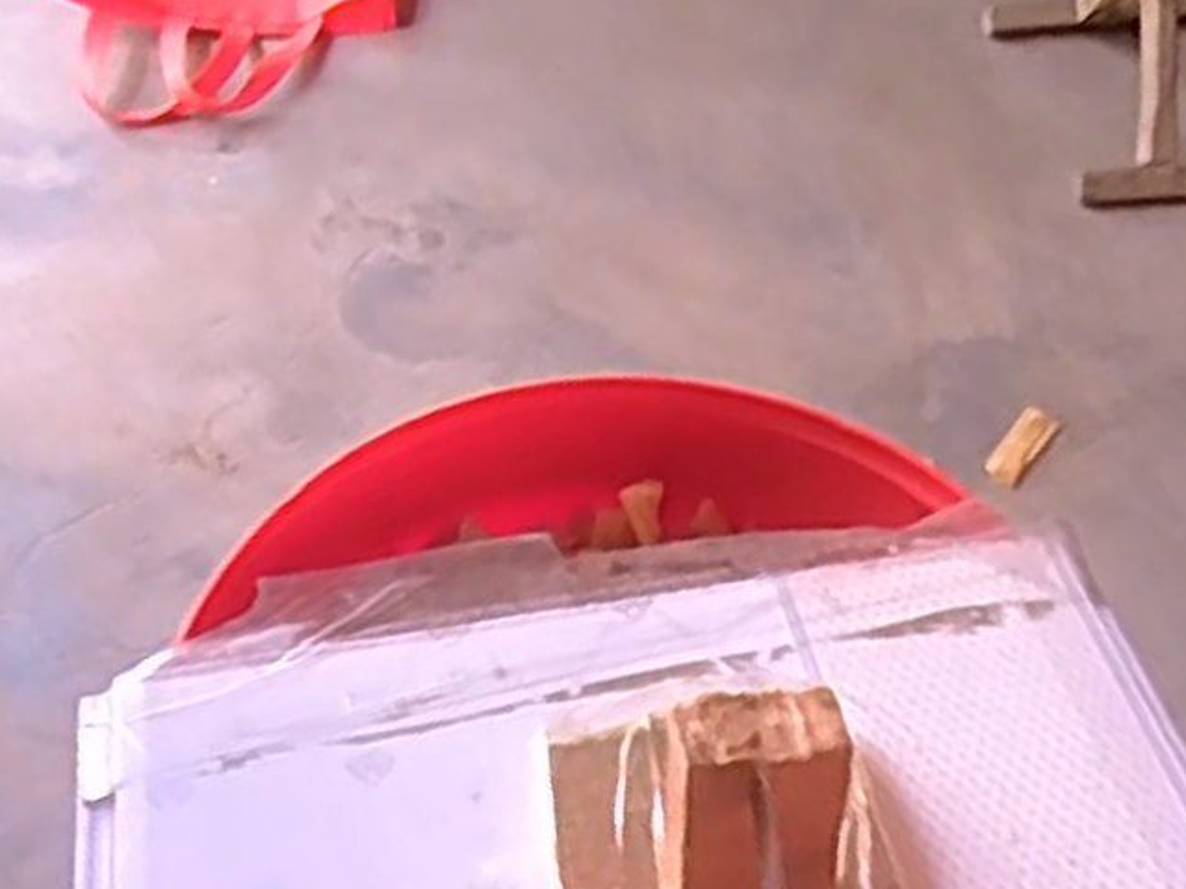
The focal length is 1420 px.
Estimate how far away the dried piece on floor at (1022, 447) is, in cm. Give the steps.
Endpoints: (1047, 413), (994, 483)
True span ≈ 5.8 cm
Span in pixels = sqrt((1047 - 994)^2 + (483 - 413)^2) = 88 px
Distance from the camera = focal length * true span / span in pixels = 1420 * 5.8 / 88 = 93.6 cm
